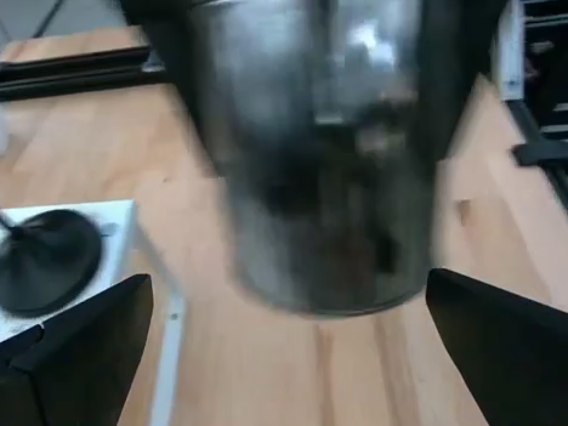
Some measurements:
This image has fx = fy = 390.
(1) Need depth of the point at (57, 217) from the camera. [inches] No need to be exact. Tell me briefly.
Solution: In this image, the depth of the point at (57, 217) is roughly 9 in.
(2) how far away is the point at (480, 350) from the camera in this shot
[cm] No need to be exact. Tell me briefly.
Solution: The point at (480, 350) sits 9 cm from the camera.
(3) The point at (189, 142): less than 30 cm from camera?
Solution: no
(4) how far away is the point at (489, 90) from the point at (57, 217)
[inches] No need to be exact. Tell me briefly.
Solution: Going straight from the point at (57, 217) to the point at (489, 90) covers 19 in.
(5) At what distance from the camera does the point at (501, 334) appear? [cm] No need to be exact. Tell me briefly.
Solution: From where the picture was taken, the point at (501, 334) is about 8 cm away.
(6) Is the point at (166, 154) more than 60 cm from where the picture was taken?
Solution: no
